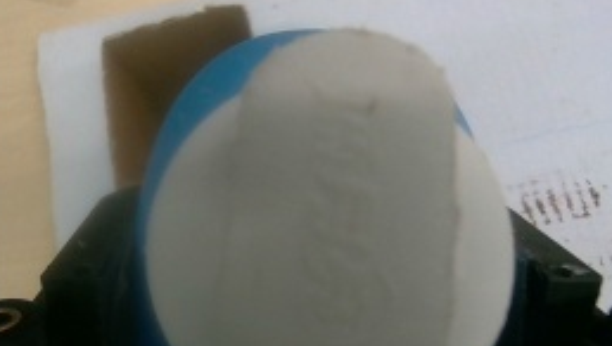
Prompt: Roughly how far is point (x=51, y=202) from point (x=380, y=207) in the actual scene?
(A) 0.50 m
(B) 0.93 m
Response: (A) 0.50 m

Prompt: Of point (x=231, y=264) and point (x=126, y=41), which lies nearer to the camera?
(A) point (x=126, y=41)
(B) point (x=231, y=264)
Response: (B) point (x=231, y=264)

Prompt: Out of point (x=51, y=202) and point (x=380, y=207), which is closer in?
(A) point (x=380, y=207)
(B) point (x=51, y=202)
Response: (A) point (x=380, y=207)

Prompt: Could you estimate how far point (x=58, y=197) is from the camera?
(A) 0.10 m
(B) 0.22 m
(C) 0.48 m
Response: (C) 0.48 m

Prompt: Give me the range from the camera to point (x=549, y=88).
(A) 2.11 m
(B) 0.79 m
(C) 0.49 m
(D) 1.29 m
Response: (C) 0.49 m

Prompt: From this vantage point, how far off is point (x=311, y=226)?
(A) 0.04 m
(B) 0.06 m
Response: (B) 0.06 m

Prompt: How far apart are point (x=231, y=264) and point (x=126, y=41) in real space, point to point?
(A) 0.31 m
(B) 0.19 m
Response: (A) 0.31 m

